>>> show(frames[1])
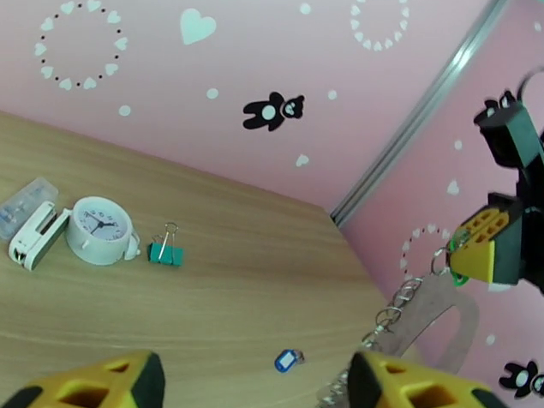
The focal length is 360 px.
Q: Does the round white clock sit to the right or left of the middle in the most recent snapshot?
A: Left.
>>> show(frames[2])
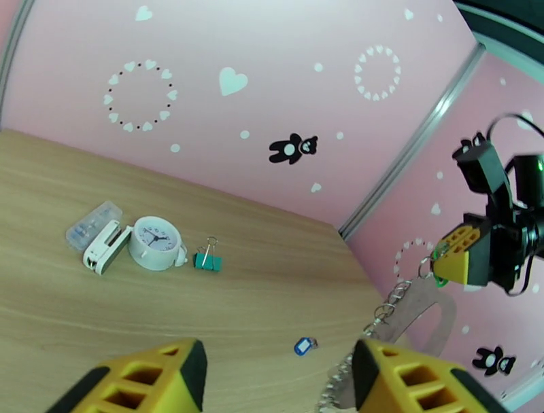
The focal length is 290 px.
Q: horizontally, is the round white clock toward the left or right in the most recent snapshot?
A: Left.
